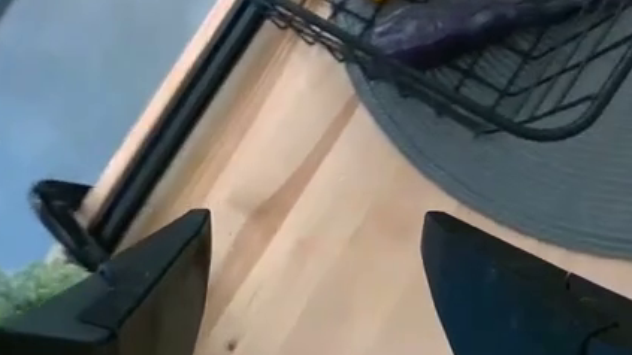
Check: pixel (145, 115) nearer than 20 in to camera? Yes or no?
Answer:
Yes
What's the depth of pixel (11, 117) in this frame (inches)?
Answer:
Around 55.8 in
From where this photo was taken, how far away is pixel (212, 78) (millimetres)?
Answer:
Around 341 mm
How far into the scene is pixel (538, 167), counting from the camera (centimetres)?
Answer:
Around 30.2 cm
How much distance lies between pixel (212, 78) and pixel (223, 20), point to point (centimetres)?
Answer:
Around 4.5 cm
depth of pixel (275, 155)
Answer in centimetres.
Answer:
Around 33.6 cm
